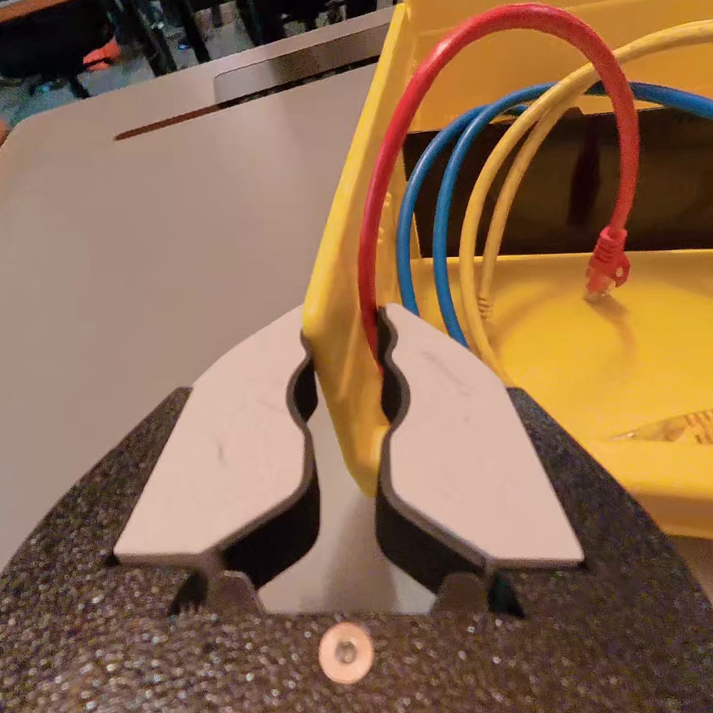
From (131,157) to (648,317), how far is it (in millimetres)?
465

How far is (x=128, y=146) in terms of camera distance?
0.456 meters

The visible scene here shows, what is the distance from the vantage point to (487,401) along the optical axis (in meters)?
0.091

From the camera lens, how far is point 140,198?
1.246 feet

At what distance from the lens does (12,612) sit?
56mm

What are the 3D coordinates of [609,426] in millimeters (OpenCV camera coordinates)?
(103, 28, 182)

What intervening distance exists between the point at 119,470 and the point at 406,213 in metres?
0.146

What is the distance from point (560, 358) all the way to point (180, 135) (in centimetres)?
43.4

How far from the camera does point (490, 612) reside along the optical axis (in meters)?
0.065

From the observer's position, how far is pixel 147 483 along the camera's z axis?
73 millimetres

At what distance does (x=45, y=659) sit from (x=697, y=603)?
8.1 centimetres

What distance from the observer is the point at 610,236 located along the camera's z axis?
0.600ft

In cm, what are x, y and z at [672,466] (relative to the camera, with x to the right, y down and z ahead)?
(8.4, 2.9, 12.0)

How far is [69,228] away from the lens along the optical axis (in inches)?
14.61
